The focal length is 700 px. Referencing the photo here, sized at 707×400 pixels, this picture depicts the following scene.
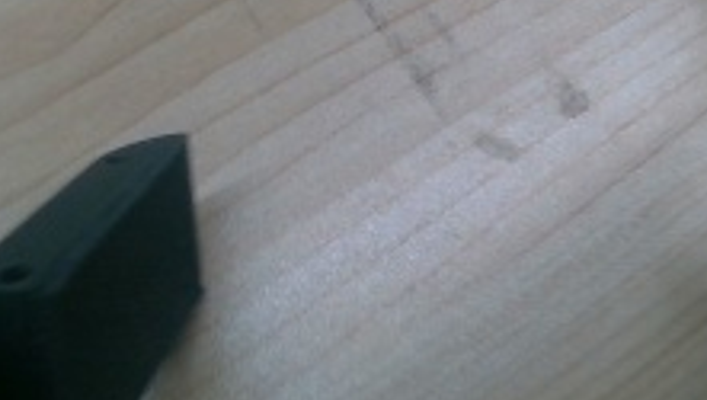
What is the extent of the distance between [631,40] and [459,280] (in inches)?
2.19

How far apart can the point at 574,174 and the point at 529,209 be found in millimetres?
10

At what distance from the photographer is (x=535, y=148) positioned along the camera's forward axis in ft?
0.375

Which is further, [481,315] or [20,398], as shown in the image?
[481,315]

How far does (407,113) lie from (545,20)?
0.032 m

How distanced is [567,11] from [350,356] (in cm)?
7.2

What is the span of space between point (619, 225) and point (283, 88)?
6.0 centimetres

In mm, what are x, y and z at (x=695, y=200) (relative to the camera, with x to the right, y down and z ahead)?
(57, 0, 112)

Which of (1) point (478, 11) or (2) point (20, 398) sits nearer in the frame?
(2) point (20, 398)

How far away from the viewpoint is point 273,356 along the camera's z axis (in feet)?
0.342

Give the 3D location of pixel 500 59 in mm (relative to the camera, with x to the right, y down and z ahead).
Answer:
(26, -25, 120)

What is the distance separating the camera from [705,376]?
10.3cm

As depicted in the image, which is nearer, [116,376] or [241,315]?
[116,376]

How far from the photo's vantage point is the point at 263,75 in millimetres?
118

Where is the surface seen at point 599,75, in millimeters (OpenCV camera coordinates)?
(44, -22, 119)

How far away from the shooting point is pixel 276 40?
0.121 meters

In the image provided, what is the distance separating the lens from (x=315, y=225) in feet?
0.362

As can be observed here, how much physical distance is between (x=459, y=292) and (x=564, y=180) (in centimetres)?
2.6

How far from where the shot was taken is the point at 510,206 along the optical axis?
0.365 feet

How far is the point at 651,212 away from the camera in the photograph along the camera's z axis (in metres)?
0.111

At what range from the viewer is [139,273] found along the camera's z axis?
77mm
